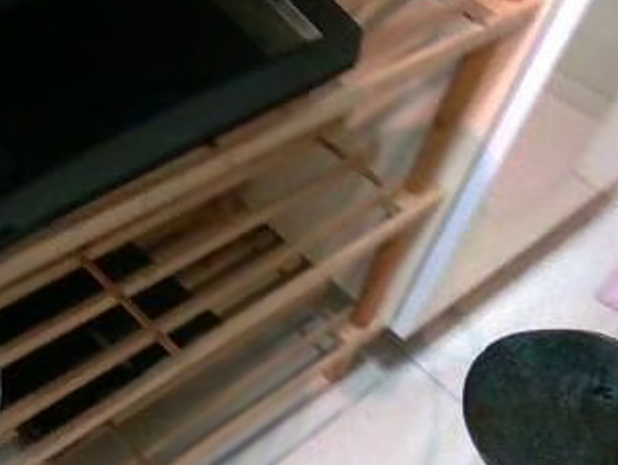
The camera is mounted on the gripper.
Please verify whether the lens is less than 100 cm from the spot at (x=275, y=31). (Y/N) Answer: Y
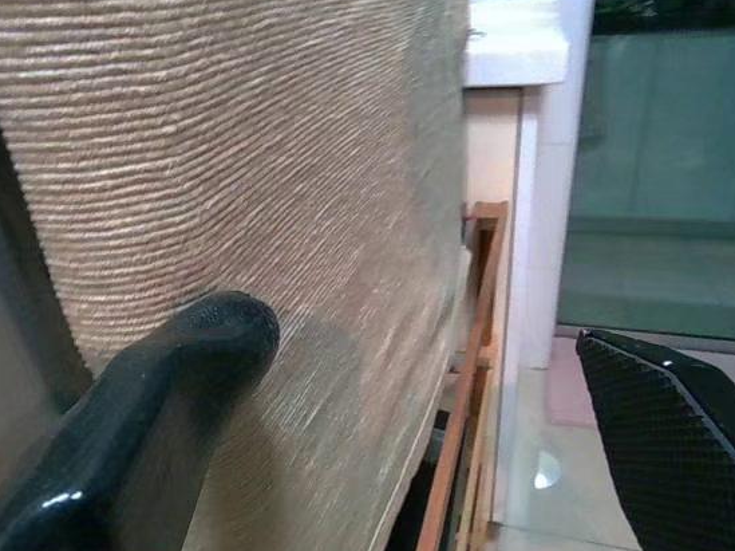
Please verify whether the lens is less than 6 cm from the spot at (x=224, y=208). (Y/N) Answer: N
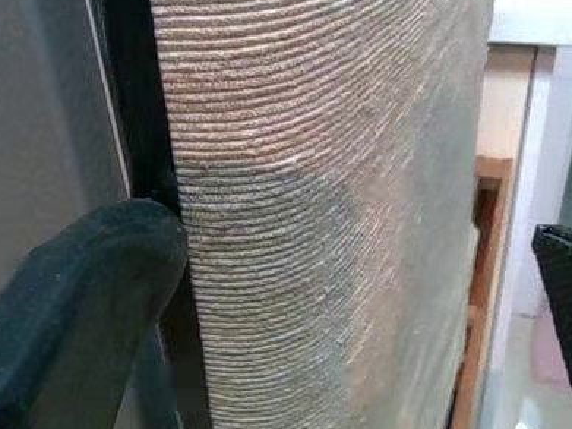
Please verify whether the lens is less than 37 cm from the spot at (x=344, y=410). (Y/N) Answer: Y
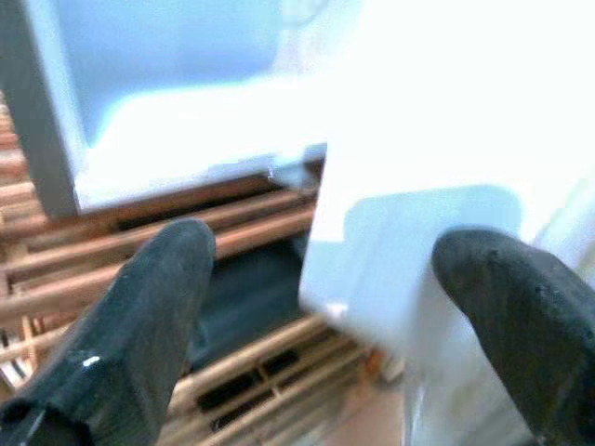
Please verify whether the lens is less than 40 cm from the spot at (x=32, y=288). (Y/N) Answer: Y
